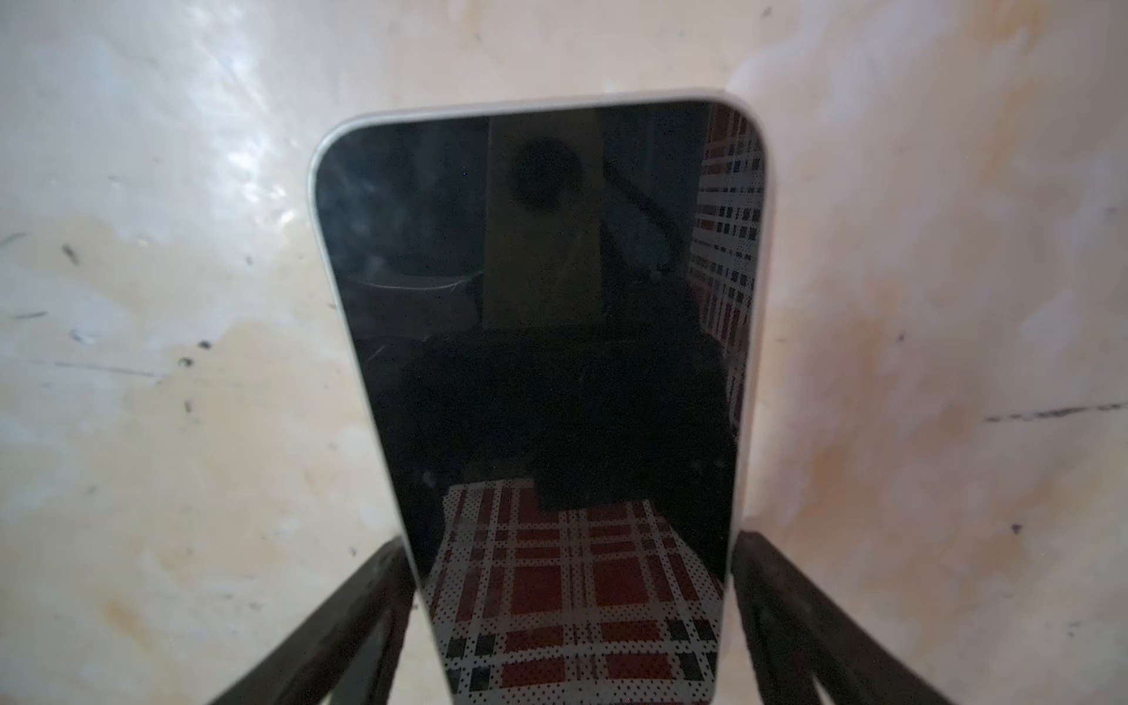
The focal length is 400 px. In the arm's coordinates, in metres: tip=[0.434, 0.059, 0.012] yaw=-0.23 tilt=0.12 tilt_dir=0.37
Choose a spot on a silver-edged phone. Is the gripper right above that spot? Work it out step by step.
Silver-edged phone: at (536, 365)
Spot straight below the gripper: (567, 539)
Offset right in the picture: about -0.007 m
Offset up in the picture: about 0.048 m
Picture right, in the arm's axes = (cos(yaw), sin(yaw)) = (cos(-0.23), sin(-0.23)) = (0.974, -0.228)
Picture up, in the arm's axes = (-sin(yaw), cos(yaw)) = (0.228, 0.974)
Move = offset right * picture right + offset up * picture up = -0.007 * (0.974, -0.228) + 0.048 * (0.228, 0.974) = (0.004, 0.048) m
Target = tip + move = (0.434, 0.059) + (0.004, 0.048) = (0.438, 0.107) m
Distance to move = sqrt(0.004^2 + 0.048^2) = 0.048 m
Lined up (within 0.02 m)? 0.048 >= 0.02, so no
